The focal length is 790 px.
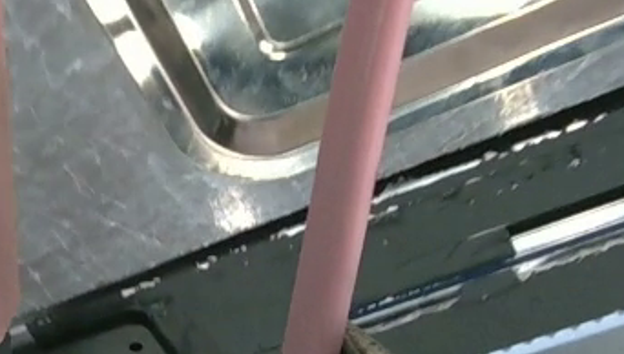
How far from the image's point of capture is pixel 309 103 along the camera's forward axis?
29.2 centimetres

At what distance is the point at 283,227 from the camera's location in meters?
0.328

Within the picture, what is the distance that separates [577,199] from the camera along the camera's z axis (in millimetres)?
346

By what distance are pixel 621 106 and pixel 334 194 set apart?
0.759 feet

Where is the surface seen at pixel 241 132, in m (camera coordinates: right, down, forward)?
(-0.027, -0.016, 0.289)

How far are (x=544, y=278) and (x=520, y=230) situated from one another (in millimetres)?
29

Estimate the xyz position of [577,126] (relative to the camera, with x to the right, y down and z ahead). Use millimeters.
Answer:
(98, -18, 323)

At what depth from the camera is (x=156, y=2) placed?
0.840ft

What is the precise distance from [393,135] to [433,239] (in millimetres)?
60

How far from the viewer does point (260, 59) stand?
0.277 meters

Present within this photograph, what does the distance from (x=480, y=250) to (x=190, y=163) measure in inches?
5.30

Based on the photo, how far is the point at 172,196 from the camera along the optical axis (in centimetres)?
30.6

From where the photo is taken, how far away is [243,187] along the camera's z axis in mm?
309

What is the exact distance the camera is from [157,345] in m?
0.347

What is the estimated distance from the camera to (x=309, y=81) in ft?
0.940

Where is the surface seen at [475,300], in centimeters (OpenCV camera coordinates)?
(7.0, 5.5, 36.6)

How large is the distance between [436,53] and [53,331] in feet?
0.653

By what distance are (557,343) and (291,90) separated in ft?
0.652
